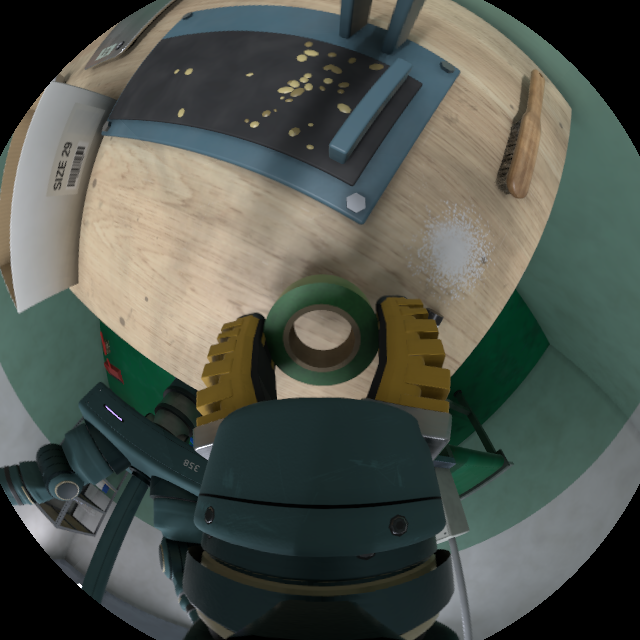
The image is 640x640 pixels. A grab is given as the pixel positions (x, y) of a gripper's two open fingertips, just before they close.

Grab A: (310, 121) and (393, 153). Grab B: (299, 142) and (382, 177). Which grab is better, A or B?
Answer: A

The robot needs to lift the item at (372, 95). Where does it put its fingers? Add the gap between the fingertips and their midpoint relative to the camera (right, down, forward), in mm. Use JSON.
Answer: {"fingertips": [[347, 98], [393, 122]], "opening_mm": 35, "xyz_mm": [34, -141, 93]}

